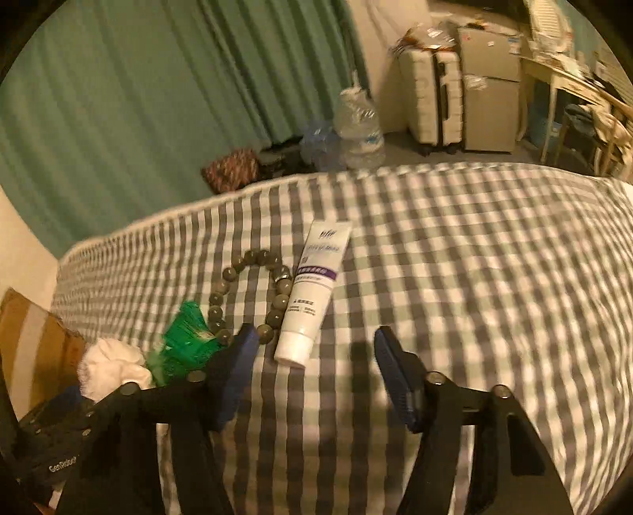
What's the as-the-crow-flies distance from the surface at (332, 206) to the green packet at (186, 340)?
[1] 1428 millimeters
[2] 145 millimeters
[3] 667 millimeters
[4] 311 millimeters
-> 2
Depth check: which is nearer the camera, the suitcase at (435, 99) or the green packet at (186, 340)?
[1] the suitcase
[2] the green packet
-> 2
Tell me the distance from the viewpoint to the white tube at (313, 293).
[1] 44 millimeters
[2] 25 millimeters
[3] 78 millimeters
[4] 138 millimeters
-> 4
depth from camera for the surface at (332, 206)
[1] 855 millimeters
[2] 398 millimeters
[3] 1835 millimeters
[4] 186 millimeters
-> 4
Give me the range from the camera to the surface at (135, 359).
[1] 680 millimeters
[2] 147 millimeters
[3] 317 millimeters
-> 2
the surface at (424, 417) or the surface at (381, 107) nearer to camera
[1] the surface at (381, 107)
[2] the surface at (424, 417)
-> 2
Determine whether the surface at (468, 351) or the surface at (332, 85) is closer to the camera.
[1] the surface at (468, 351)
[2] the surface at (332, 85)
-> 1
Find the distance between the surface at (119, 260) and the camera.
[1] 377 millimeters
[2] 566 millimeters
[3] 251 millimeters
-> 3
